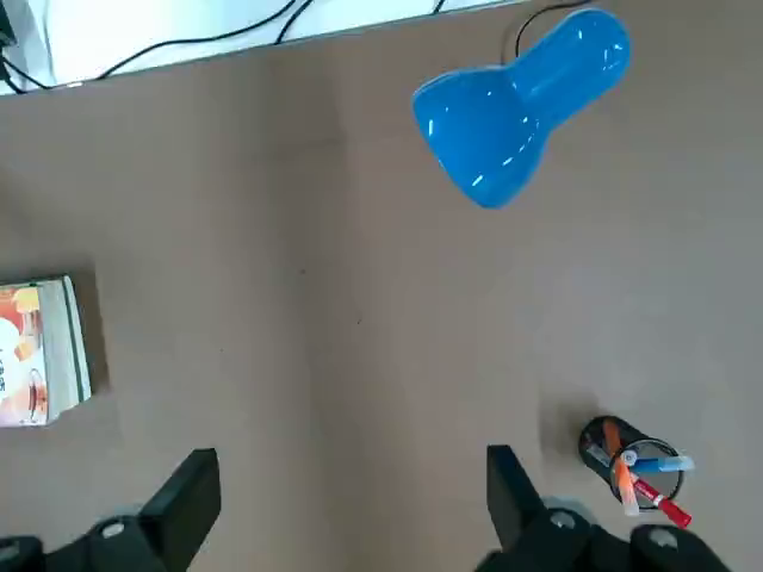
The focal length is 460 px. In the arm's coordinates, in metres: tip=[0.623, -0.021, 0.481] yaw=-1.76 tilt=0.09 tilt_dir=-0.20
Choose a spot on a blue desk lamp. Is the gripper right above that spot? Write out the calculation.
Blue desk lamp: pixel (485, 119)
Going straight down, the gripper lands at: (378, 317)
Offset right in the image ≈ 0.078 m
Offset up in the image ≈ 0.162 m
Image right, in the arm's axes = (cos(yaw), sin(yaw)) = (cos(-1.76), sin(-1.76)) = (-0.188, -0.982)
Image up, in the arm's axes = (-sin(yaw), cos(yaw)) = (0.982, -0.188)
Move = offset right · image right + offset up · image up = 0.078 · (-0.188, -0.982) + 0.162 · (0.982, -0.188) = (0.144, -0.107) m
Target = tip + move = (0.623, -0.021) + (0.144, -0.107) = (0.767, -0.128) m
Length of the move = √(0.144² + (-0.107)²) = 0.179 m
Lined up (within 0.02 m)? 0.179 ≥ 0.02, so no
